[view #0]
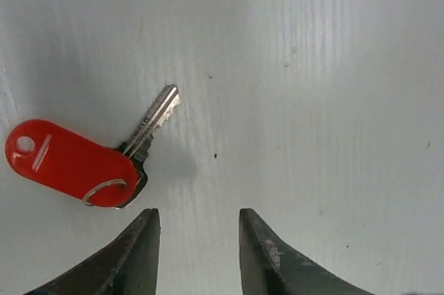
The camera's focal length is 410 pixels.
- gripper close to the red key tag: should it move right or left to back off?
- right
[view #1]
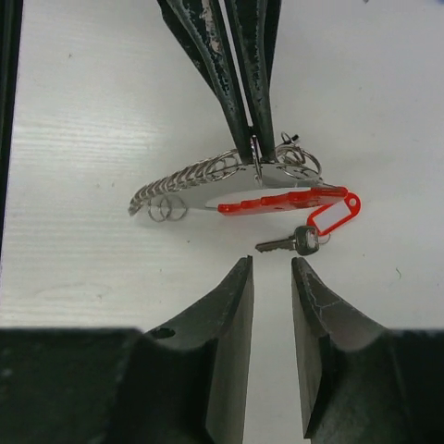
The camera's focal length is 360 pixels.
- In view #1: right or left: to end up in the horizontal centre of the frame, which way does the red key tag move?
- left
